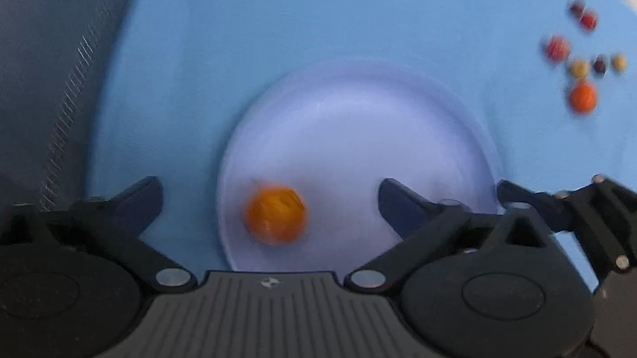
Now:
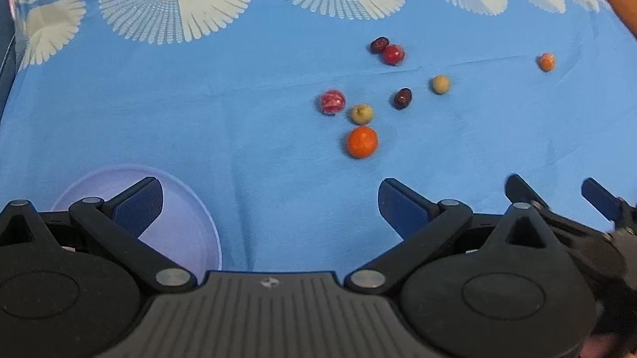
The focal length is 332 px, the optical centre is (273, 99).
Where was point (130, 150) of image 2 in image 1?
[355, 46]
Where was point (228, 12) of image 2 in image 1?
out of view
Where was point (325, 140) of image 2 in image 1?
[554, 86]
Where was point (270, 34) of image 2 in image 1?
out of view
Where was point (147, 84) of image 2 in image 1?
out of view
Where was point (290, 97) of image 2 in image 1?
[519, 31]
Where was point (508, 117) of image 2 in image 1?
out of view
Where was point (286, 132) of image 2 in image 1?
[523, 67]
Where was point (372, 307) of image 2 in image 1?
on the gripper
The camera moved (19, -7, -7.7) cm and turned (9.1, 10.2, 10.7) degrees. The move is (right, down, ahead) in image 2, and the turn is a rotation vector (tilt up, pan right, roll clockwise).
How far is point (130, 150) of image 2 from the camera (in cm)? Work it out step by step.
Match in image 1: (355, 46)
Lens distortion: too large to triangulate
Estimated depth ~ 37.6 cm
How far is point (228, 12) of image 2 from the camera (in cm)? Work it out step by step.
Match in image 1: out of view, so can't triangulate
Estimated depth ~ 52.5 cm
